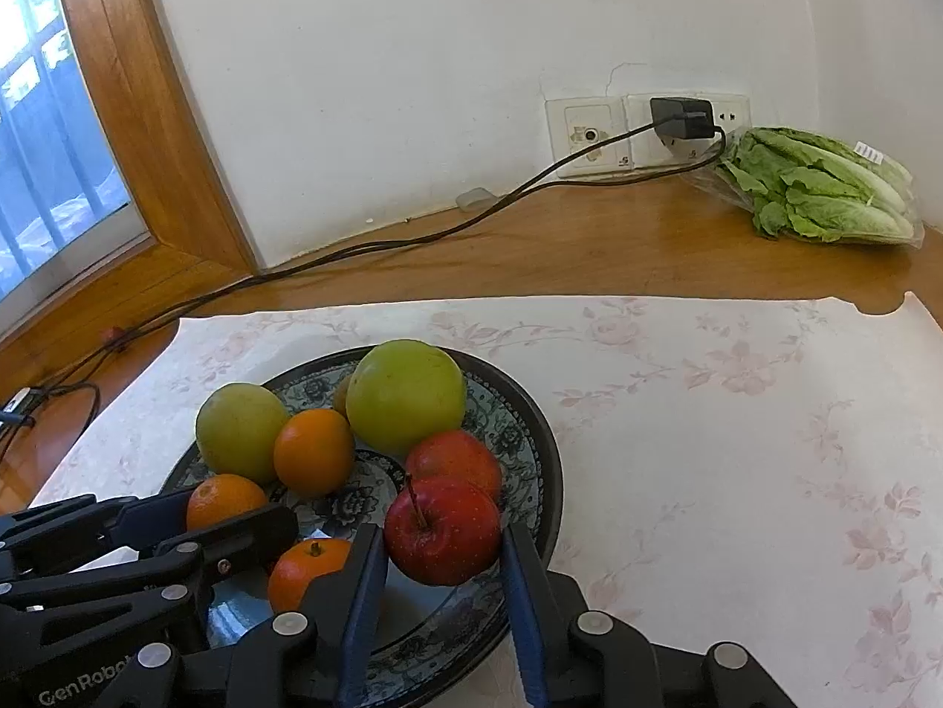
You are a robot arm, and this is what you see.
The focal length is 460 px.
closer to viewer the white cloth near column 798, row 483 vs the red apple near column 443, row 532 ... red apple
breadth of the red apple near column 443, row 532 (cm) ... 3.0
